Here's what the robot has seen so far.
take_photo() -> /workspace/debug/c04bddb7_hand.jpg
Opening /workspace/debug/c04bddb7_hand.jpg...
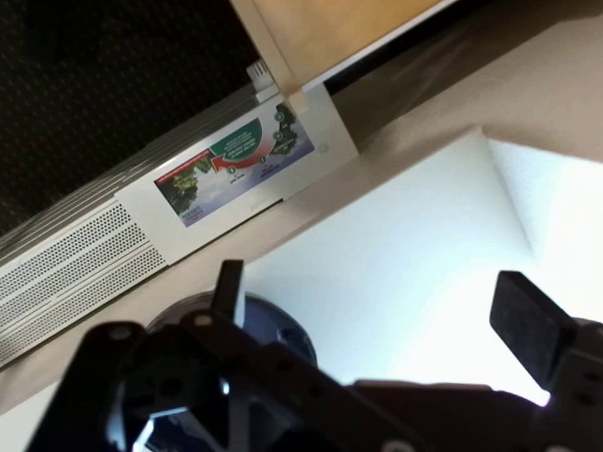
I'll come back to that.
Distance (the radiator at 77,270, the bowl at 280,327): 32 cm
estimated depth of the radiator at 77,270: 61 cm
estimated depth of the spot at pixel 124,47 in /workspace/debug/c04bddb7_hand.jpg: 110 cm
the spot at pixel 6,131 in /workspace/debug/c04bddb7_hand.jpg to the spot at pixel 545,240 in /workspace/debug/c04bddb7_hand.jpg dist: 118 cm
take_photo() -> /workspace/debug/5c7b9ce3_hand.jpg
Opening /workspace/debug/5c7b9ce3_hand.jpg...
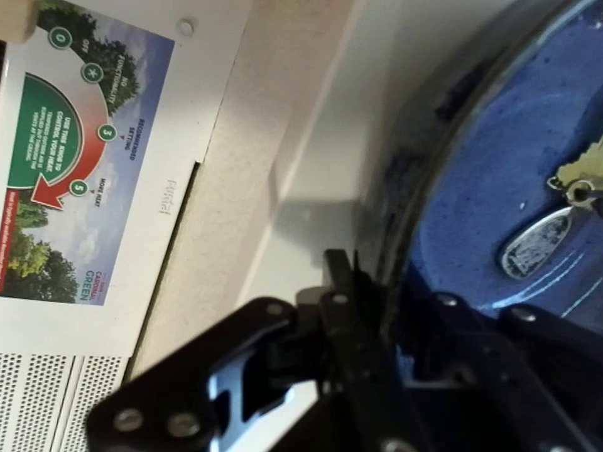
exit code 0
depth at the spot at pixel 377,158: 18 cm
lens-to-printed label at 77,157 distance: 30 cm
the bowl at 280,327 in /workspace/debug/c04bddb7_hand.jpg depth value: 47 cm
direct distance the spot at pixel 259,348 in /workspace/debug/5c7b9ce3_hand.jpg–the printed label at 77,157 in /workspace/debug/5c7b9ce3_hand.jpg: 25 cm
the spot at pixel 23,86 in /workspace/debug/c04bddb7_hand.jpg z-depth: 108 cm
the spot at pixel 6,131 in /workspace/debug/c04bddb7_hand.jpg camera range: 111 cm
